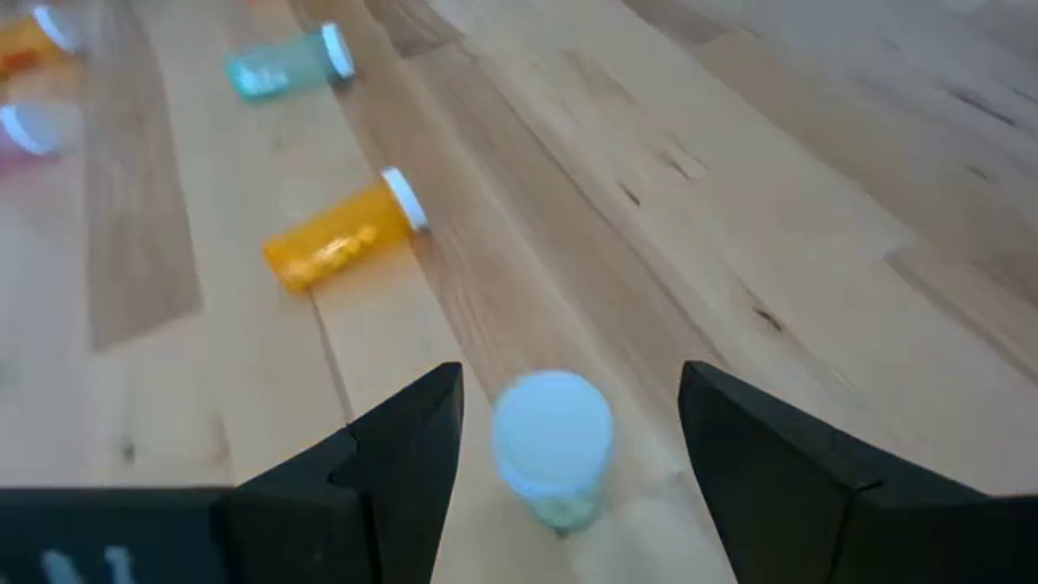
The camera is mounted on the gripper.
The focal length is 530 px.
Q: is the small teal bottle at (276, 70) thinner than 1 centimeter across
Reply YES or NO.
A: NO
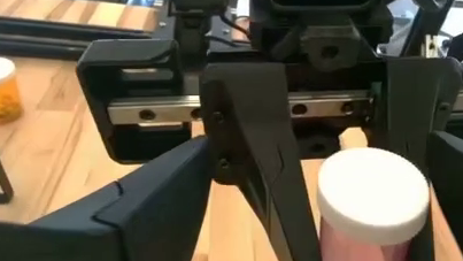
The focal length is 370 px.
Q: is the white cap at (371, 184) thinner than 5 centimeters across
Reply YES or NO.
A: YES
